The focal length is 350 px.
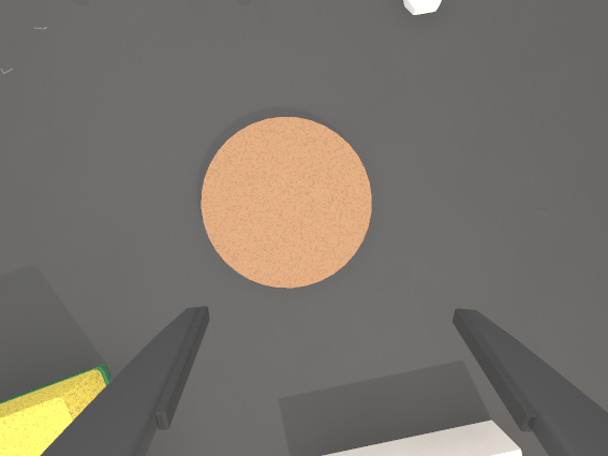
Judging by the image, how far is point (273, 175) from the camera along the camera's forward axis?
0.188m

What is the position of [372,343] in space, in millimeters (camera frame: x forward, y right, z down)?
(196, 39, 66)

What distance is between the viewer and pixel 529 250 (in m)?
0.197

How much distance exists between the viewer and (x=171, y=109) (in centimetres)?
18.9

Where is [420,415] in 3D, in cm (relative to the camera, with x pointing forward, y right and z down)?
(19.7, 6.7, 10.8)

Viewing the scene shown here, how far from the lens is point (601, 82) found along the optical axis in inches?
7.73

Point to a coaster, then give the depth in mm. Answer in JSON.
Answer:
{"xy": [286, 202], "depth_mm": 188}

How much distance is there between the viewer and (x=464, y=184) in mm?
195

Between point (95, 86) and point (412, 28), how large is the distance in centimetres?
17.4

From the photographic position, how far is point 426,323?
0.196m

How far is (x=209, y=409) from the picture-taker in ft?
0.635

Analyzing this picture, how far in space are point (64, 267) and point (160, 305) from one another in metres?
0.056

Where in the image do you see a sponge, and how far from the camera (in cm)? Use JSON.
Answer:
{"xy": [20, 430], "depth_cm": 15.1}

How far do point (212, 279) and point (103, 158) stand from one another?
0.291ft

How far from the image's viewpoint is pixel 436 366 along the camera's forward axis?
0.197 meters

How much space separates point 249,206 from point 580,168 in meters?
0.186
